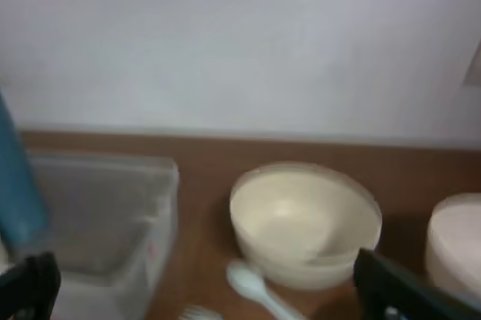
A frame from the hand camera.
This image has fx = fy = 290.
Prompt: If we drive the gripper forward 40 cm, do the fingertips stop short of the point where they'd be even with the spoon at pixel x=244, y=279?
(1) No (2) Yes
Response: 1

Prompt: Which direction on screen, down or up, brings the container at pixel x=304, y=211 to the spoon at pixel x=244, y=279?
(1) down (2) up
Response: 1

Prompt: Quick one: left or right to back the gripper off from the container at pixel x=304, y=211?
(1) left (2) right
Response: 1

Prompt: If you had to move the spoon at pixel x=244, y=279 by hand to line it up with the gripper, which sideways direction in the image would you move it?
(1) left (2) right
Response: 1

Prompt: Does a forward translation of 36 cm leave the gripper's fingertips short of the point level with the container at pixel x=304, y=211?
(1) Yes (2) No
Response: 2

